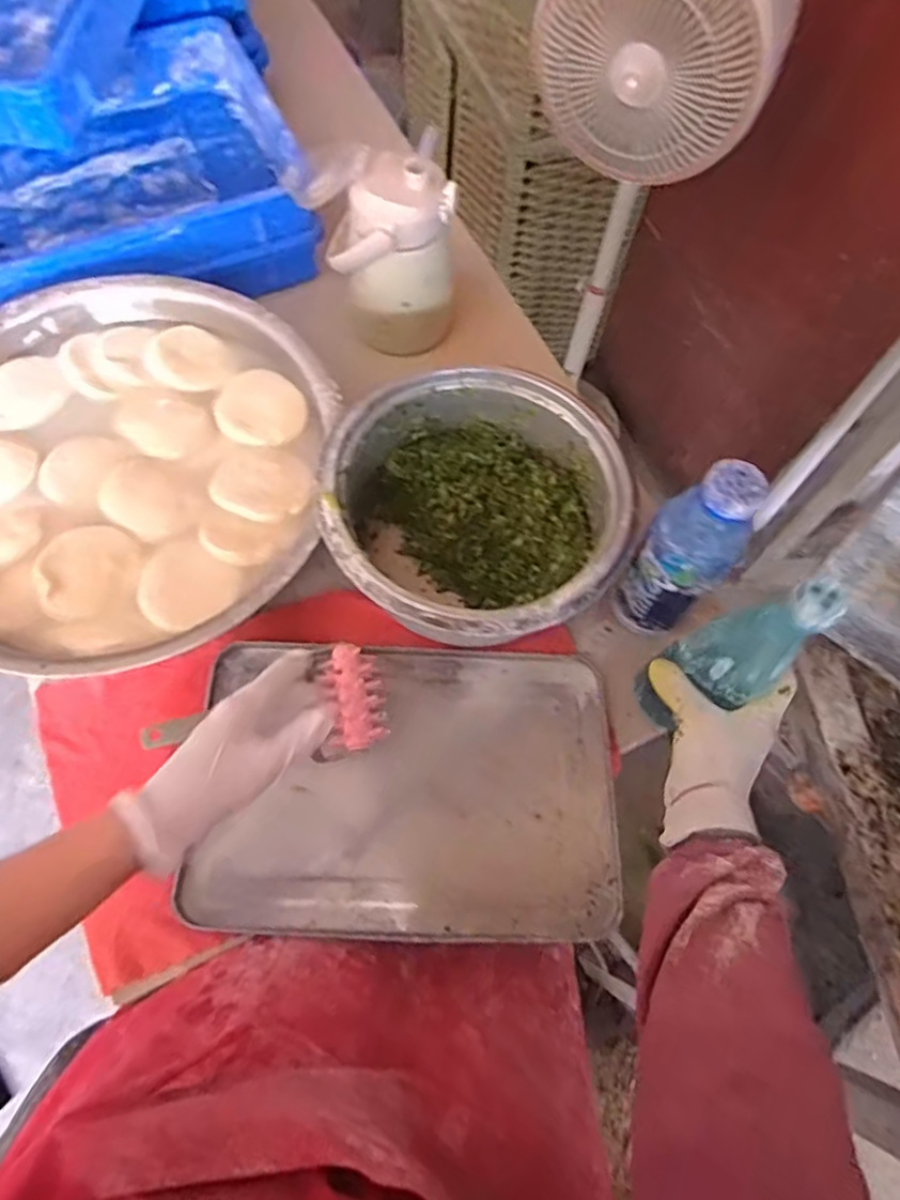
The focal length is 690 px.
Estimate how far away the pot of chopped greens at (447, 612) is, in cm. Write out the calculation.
Opposite edges: (320, 507), (634, 507)
Actual size ≈ 27.8 cm
Apparent size = 634 - 320 = 314 px
Depth = focal length * actual size / apparent size = 690 * 27.8 / 314 = 61.1 cm
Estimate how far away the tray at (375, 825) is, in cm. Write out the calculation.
Opposite edges: (175, 877), (621, 886)
Actual size ≈ 37.3 cm
Apparent size = sqrt((621 - 175)^2 + (886 - 877)^2) = 446 px
Depth = focal length * actual size / apparent size = 690 * 37.3 / 446 = 57.7 cm
